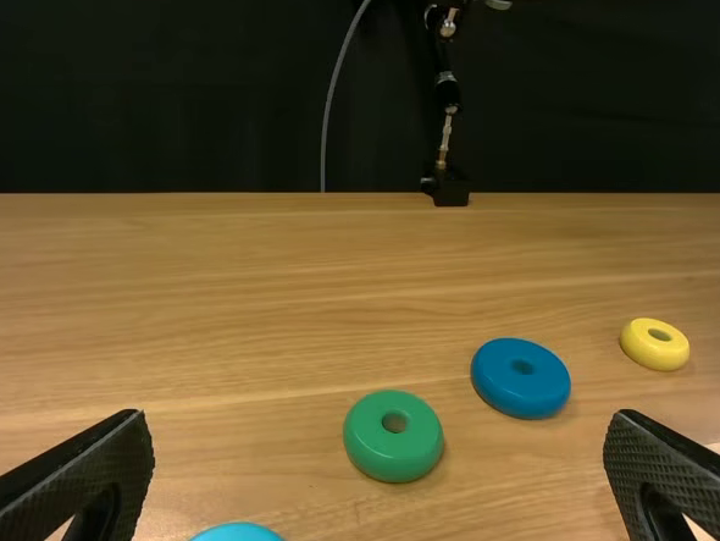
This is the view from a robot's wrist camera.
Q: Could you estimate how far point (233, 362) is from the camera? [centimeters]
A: 33.3cm, roughly.
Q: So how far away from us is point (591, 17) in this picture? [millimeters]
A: Roughly 657mm.
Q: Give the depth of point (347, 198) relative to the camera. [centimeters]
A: Its depth is about 60.8cm.
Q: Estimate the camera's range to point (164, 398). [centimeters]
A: Approximately 29.9cm.
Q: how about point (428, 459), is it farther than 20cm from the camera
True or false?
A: True
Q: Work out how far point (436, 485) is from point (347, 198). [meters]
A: Approximately 0.411m.
